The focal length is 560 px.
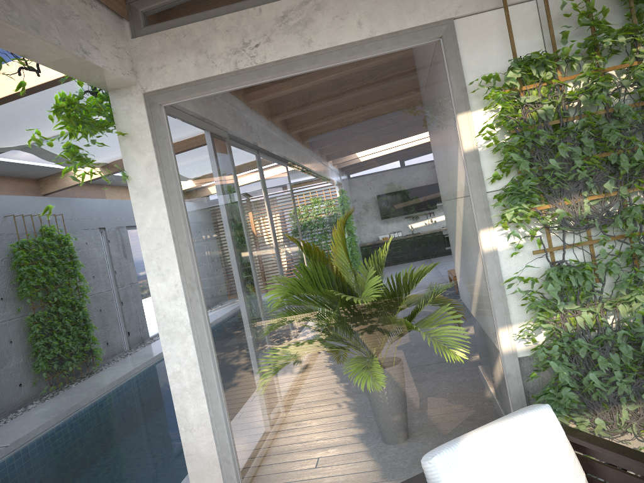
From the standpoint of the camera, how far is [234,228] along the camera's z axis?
130 inches

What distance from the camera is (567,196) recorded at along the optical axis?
2.90m

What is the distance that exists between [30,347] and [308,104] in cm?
695

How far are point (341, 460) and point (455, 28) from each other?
2.54 metres

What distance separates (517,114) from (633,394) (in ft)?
5.19

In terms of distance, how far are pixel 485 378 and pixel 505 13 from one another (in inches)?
78.1

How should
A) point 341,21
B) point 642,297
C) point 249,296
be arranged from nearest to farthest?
point 642,297 < point 341,21 < point 249,296

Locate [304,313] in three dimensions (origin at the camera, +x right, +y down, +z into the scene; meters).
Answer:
(-0.11, 0.42, 3.29)

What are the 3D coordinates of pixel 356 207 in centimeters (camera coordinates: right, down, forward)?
(20, -19, 321)

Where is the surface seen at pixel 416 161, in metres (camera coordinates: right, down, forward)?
(0.53, -0.45, 3.15)

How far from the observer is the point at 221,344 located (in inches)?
132

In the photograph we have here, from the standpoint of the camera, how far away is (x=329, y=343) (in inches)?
129

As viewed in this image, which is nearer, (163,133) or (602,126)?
(602,126)

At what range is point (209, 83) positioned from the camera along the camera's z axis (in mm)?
3240

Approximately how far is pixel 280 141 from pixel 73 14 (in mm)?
1223

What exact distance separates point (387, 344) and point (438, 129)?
4.14 ft

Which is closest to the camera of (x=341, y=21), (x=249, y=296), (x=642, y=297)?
(x=642, y=297)

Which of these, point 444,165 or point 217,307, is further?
point 217,307

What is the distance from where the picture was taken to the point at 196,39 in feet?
10.6

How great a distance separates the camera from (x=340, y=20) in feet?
10.2

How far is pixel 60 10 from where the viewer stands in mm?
2593

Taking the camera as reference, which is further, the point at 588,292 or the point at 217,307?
the point at 217,307

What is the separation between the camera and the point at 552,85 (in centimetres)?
286
